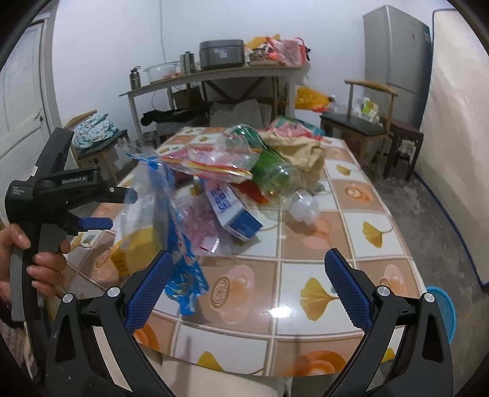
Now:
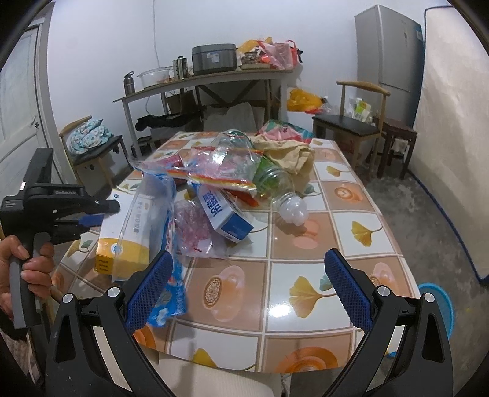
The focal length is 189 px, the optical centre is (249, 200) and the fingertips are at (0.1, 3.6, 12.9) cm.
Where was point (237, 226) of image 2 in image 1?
[246, 224]
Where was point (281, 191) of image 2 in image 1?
[292, 189]
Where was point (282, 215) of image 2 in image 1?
[292, 213]
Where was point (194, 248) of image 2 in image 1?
[200, 246]
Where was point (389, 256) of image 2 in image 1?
[399, 259]
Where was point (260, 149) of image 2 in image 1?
[270, 145]
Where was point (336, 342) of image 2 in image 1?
[347, 346]
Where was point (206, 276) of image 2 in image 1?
[213, 276]
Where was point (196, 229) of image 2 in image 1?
[202, 226]
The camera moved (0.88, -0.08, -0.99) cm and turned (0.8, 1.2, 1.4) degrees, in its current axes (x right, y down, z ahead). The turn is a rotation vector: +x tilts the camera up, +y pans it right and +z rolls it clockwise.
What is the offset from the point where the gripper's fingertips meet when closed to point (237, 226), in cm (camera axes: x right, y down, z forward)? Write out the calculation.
Same point in image 1: (246, 224)
Lens distortion: small
Corrected for the turn = (246, 224) rotated by (-0.8, -1.2, -1.4) degrees = (243, 227)
Disparity in x = 243 − 237 = 6 px, too small to triangulate
Depth ≈ 23.6 cm
Right of the camera = (x − centre x) × depth ÷ focal length = (237 − 249) × 23.6 ÷ 189 = -1.5 cm
Down from the camera = (y − centre y) × depth ÷ focal length = (226 − 200) × 23.6 ÷ 189 = 3.2 cm
Offset = (right, down, depth) − fingertips = (-1.5, 3.2, 23.6) − (0.1, 3.6, 12.9) = (-1.6, -0.4, 10.7) cm
Would closing now pinch that exact spot? no
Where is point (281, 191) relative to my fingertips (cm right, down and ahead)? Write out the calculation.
Same point in image 1: (292, 189)
Lens distortion: small
Corrected for the turn = (292, 189) rotated by (-0.8, -1.2, -1.4) degrees = (288, 191)
Disparity in x = 288 − 281 = 7 px, too small to triangulate
Depth ≈ 28.0 cm
Right of the camera = (x − centre x) × depth ÷ focal length = (281 − 249) × 28.0 ÷ 189 = 4.7 cm
Down from the camera = (y − centre y) × depth ÷ focal length = (191 − 200) × 28.0 ÷ 189 = -1.3 cm
Offset = (right, down, depth) − fingertips = (4.7, -1.3, 28.0) − (0.1, 3.6, 12.9) = (4.6, -4.9, 15.1) cm
Would closing now pinch that exact spot? no
